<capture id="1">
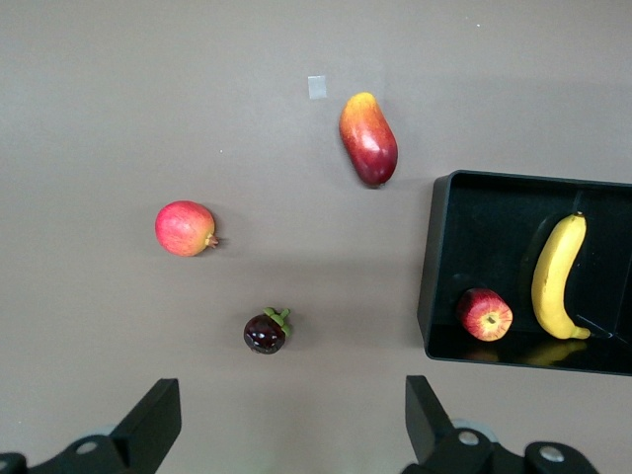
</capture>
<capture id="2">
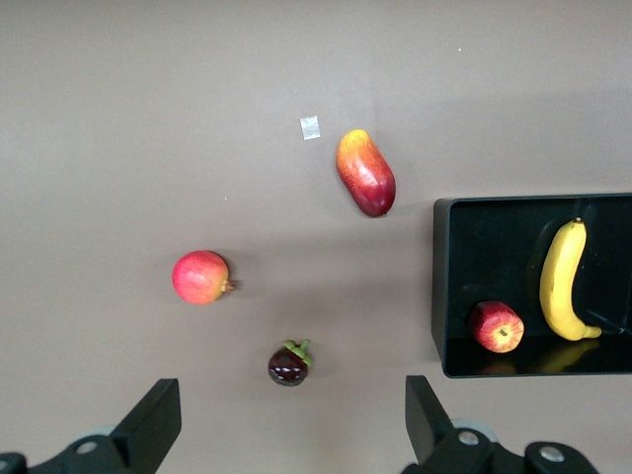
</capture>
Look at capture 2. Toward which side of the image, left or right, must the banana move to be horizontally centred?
Left
